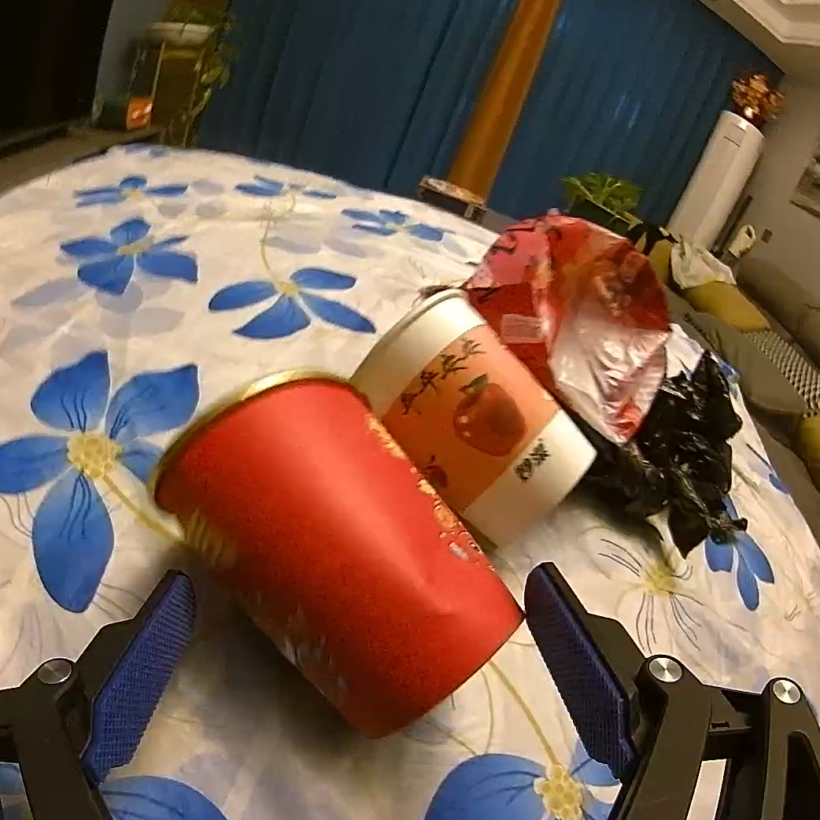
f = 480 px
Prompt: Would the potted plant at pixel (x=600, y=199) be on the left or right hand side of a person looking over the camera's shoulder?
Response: right

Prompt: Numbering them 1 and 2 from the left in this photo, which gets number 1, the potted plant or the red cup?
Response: the red cup

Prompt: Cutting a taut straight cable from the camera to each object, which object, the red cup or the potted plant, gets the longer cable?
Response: the potted plant

